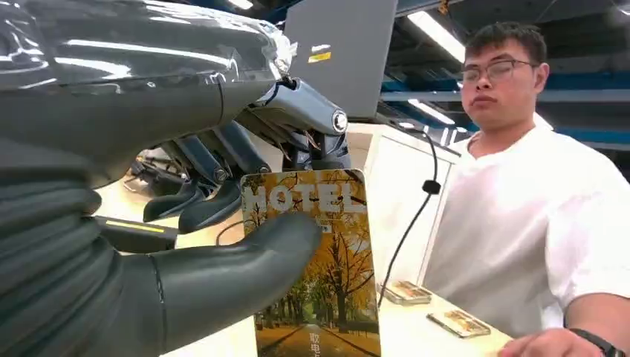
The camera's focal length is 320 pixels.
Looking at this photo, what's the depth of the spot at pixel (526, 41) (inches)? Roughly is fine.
around 24 inches
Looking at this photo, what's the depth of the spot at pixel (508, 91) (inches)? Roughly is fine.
around 24 inches
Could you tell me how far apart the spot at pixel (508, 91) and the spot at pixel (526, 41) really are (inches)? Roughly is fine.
around 4 inches
